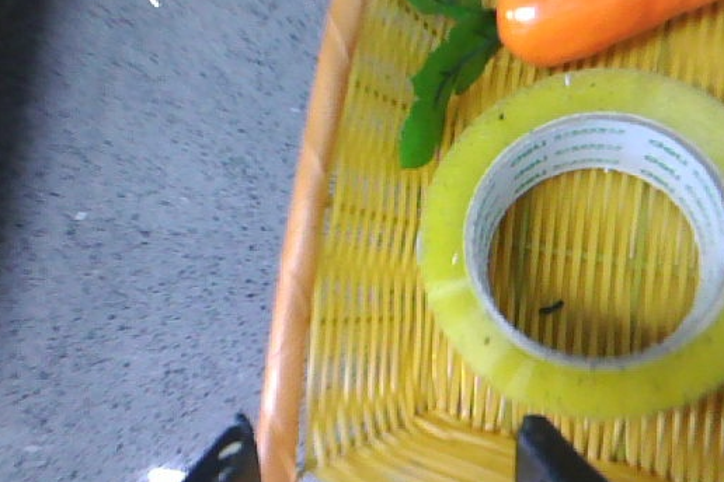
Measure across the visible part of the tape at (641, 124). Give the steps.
True size ≈ 11.2 cm
Edge pixels: (607, 70), (607, 416)
Apparent size = 416 - 70 = 346 px
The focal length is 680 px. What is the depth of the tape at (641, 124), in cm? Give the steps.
Distance = focal length × true size / apparent size = 680 × 11.2 / 346 = 22.0 cm
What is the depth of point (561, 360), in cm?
21.4
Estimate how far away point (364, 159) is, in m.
0.26
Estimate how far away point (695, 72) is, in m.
0.27
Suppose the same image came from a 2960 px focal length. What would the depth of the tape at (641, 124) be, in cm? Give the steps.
Distance = focal length × true size / apparent size = 2960 × 11.2 / 346 = 95.8 cm
